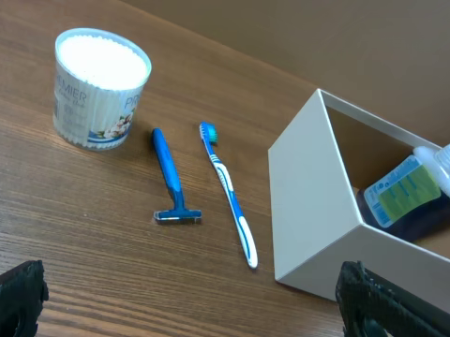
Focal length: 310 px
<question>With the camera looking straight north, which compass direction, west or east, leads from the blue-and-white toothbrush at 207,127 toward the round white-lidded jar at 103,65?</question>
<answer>West</answer>
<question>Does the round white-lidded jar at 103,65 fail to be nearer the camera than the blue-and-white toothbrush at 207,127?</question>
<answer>No</answer>
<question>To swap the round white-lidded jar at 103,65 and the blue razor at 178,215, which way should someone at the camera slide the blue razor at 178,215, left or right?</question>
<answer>Left</answer>
